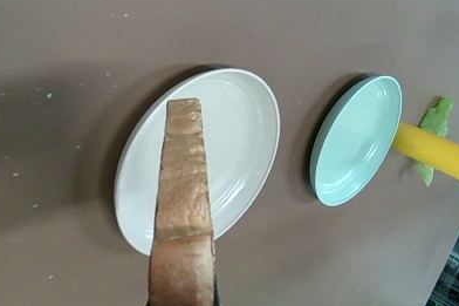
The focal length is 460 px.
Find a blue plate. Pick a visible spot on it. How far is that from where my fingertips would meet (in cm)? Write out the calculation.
Where the fingertips would meet: pixel (186, 299), depth ≈ 16.4 cm
Blue plate: pixel (357, 131), depth ≈ 65.2 cm
Forward = object depth − fingertip depth = 65.2 − 16.4 = 48.8 cm
Right of the fingertips ≈ 21.5 cm
Down from the fingertips ≈ -5.7 cm
Straight-line distance = √(forward² + right² + down²) = √(48.8² + 21.5² + (-5.7)²) = 53.6 cm
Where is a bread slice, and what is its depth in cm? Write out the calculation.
Location: (180, 269)
Opposite edges: (152, 251), (213, 251)
Size in pixels = 213 − 152 = 61 px
Physical size ≈ 1.7 cm
Depth = focal length × physical size / size in pixels = 460 × 1.7 / 61 = 12.8 cm
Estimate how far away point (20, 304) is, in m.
0.380
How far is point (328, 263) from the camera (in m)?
0.796
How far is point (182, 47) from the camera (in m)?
0.384
